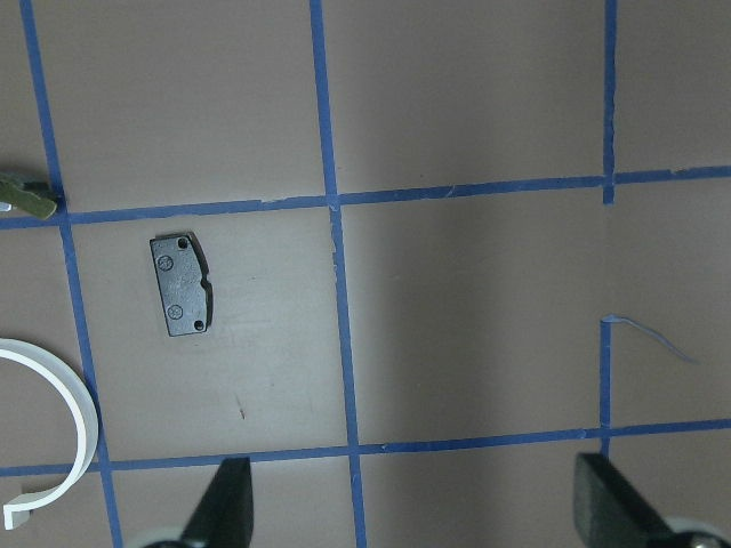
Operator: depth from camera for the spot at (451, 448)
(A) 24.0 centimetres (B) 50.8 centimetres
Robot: B
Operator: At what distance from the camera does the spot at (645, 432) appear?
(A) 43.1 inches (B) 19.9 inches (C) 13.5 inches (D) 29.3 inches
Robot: B
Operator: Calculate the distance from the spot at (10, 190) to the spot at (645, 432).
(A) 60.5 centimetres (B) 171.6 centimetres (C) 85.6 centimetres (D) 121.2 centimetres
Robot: A
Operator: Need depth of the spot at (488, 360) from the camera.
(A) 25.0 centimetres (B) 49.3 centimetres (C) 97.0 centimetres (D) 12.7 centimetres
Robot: B
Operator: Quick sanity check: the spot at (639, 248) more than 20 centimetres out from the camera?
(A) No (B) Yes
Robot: B
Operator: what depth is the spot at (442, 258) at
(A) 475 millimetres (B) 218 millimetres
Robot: A
